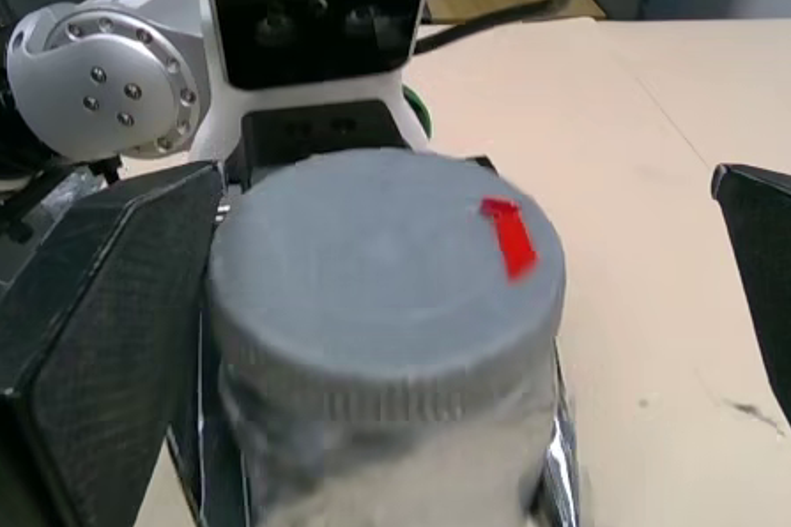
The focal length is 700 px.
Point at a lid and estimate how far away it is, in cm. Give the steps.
Location: (372, 306)
Opposite edges: (211, 286), (563, 286)
Span in the image = 563 - 211 = 352 px
True span ≈ 4.3 cm
Depth = focal length * true span / span in the image = 700 * 4.3 / 352 = 8.6 cm
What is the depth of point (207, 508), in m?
0.099
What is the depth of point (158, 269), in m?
0.074
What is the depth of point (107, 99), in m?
0.230
